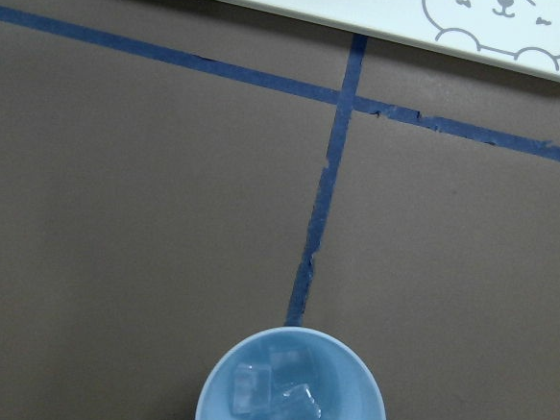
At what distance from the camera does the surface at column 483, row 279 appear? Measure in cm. approximately 27.3 cm
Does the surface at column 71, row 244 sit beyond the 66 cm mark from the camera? no
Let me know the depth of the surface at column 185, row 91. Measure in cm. approximately 28.5 cm
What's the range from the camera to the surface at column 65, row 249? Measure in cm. approximately 26.4 cm
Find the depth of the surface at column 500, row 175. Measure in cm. approximately 28.5 cm
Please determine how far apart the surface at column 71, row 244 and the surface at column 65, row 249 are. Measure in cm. approximately 0.4 cm
